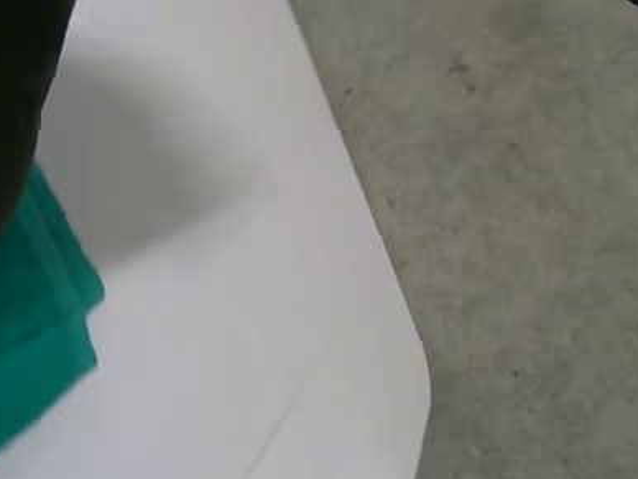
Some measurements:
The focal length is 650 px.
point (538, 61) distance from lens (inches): 18.3
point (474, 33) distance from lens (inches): 18.6
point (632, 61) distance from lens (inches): 17.6
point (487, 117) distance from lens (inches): 19.2
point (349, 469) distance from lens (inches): 13.2
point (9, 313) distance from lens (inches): 6.5
